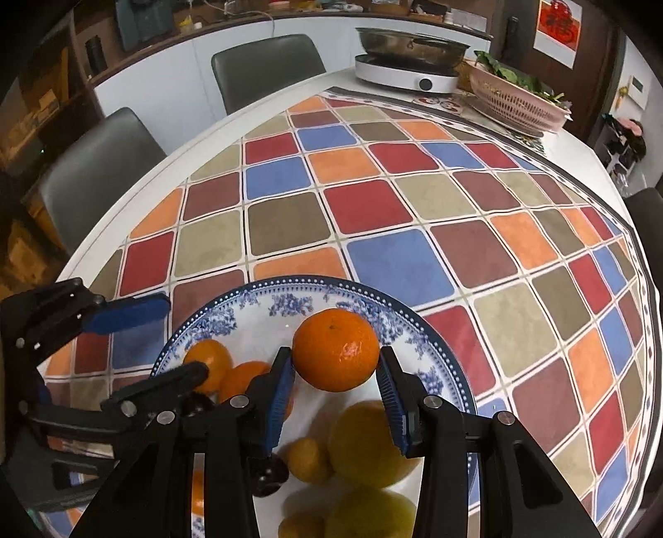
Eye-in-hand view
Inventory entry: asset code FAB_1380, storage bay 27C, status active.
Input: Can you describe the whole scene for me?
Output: A black gripper is reaching over a blue-and-white plate of fruit on a table with a colorful checkered tile top. Farther back on the table are a pan on a white burner and a pink basket with leafy greens. Dark chairs stand around the table, with a counter behind them.
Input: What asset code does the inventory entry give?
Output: The asset code in the entry is FAB_1380.
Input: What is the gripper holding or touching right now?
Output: It has a round orange citrus fruit between its two fingers.
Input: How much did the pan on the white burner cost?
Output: The photo can't tell me that.
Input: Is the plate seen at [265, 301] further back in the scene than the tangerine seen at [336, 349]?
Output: yep
